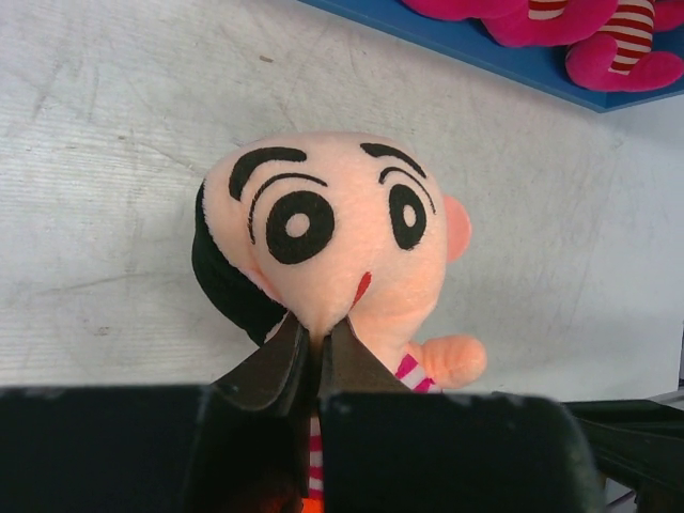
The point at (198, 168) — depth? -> 30.3 centimetres.
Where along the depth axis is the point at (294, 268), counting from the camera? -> 11.8 centimetres.
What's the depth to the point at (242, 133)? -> 31.7 centimetres.
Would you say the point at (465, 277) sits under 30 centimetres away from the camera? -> No.
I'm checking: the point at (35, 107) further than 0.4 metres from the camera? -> No.
